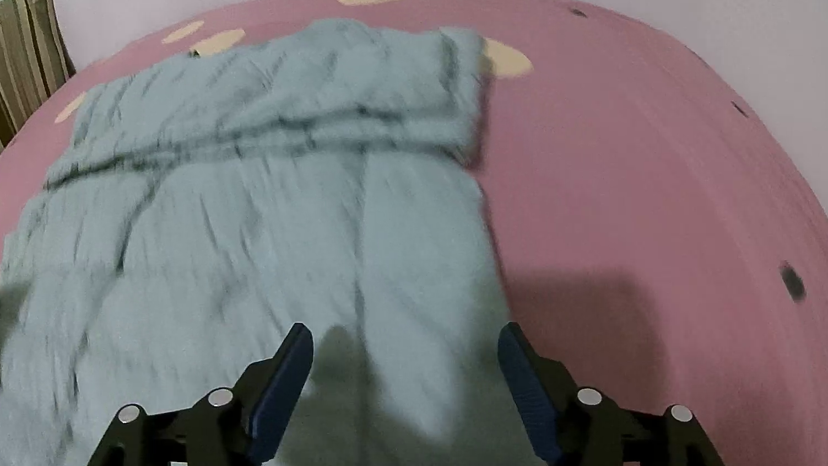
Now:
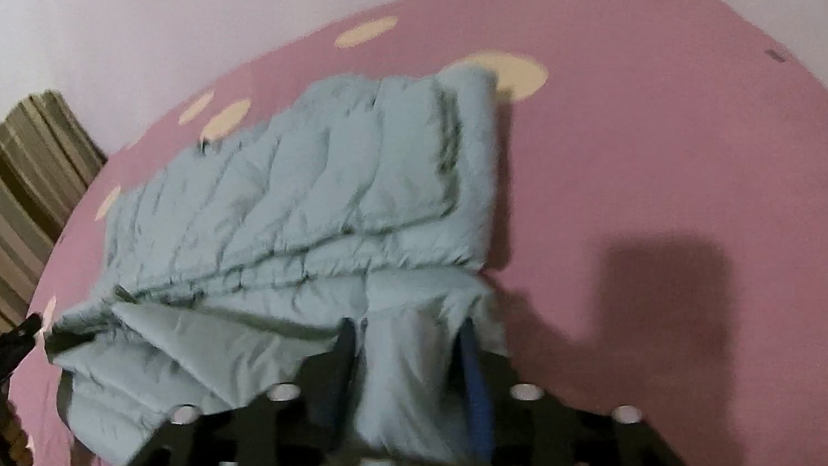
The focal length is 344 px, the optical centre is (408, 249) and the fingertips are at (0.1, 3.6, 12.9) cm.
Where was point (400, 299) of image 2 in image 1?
[399, 174]
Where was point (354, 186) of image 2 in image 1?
[362, 87]
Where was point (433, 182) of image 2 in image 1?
[438, 88]
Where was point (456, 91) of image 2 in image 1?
[455, 42]
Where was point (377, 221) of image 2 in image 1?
[389, 105]
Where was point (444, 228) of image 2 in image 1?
[446, 124]
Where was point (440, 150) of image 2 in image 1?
[443, 72]
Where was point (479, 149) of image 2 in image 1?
[470, 83]
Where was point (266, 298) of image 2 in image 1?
[266, 159]
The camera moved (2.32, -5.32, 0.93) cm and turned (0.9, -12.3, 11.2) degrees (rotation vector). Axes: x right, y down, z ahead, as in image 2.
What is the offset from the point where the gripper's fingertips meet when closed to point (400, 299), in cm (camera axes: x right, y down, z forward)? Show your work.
In image 1: (399, 174)
Lens distortion: small
With the camera's turn undone = (399, 174) rotated by (-0.9, 12.3, -11.2) degrees = (459, 175)
Disparity in y = 175 - 299 = -124 px
Pixels from centre = 175 - 249 = -74 px
Depth = (focal length * move down - pixels from centre * move ahead) / disparity = (344 * (-5.32) - (-74) * 0.93) / (-124) = (-1830.08 - (-68.82)) / (-124) = -1761.26 / (-124) = 14.2 cm
Right of the camera = (x - centre x) * depth / focal length = (400 - 408) * 14.2 / 344 = -0.3 cm
Down from the camera = (y - centre y) * depth / focal length = (299 - 249) * 14.2 / 344 = 2.1 cm
From the fingertips = (right, down, depth) - fingertips = (-0.3, 2.1, 14.2) - (0.1, 3.6, 12.9) = (-0.4, -1.5, 1.3) cm
Between the fingers? no
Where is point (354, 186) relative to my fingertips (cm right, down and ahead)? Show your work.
In image 1: (362, 87)
Lens distortion: too large to triangulate
Estimated depth ~ 18.9 cm
Right of the camera = (x - centre x) * depth / focal length = (354 - 408) * 18.9 / 344 = -3.0 cm
Down from the camera = (y - centre y) * depth / focal length = (186 - 249) * 18.9 / 344 = -3.5 cm
From the fingertips = (right, down, depth) - fingertips = (-3.0, -3.5, 18.9) - (0.1, 3.6, 12.9) = (-3.1, -7.1, 6.0) cm
Between the fingers? no
